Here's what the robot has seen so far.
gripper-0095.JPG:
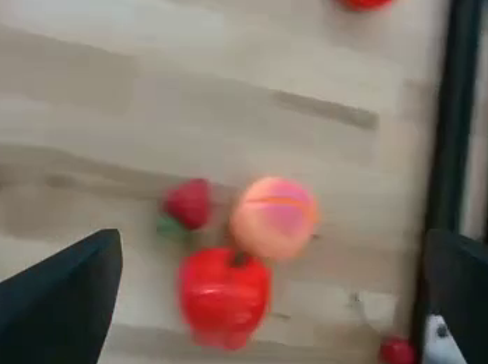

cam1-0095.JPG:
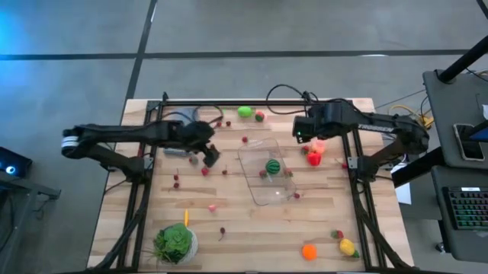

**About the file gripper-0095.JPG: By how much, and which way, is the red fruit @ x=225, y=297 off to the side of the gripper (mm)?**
Left by 21 millimeters.

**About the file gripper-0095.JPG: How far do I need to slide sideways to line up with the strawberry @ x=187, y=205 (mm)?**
Left by 45 millimeters.

